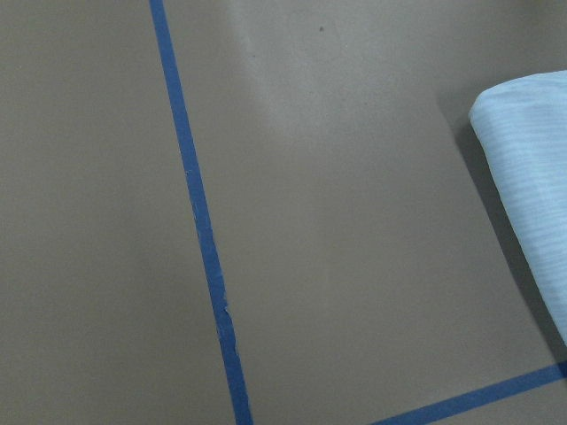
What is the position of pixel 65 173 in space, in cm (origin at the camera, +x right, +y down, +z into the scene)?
(-14.5, -2.8, 27.2)

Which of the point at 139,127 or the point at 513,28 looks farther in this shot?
the point at 513,28

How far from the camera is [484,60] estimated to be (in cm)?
33.3

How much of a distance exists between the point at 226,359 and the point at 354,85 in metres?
0.216

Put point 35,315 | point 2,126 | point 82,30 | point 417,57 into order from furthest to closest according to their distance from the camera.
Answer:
point 417,57 > point 82,30 > point 2,126 > point 35,315

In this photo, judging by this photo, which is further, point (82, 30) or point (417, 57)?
point (417, 57)

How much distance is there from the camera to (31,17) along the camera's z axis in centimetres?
30.0

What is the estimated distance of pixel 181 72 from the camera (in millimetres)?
301

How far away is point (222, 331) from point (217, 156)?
11.8 centimetres

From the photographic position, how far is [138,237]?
26.6 centimetres

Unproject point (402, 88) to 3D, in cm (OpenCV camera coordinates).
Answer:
(9.1, -9.8, 31.8)

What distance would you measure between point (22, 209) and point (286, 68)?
206 mm

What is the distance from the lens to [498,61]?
0.334 metres

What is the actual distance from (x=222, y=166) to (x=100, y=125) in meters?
0.088

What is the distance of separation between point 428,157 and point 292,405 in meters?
0.196

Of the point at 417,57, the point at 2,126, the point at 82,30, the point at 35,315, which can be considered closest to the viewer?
the point at 35,315

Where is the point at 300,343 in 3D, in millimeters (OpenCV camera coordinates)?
(11, 81, 259)

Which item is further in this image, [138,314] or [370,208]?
[370,208]

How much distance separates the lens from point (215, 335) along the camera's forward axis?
255mm

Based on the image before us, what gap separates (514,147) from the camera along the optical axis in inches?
11.53

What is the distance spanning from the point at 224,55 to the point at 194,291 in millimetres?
175

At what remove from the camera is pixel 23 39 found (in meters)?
0.295

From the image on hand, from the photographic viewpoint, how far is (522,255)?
292 mm
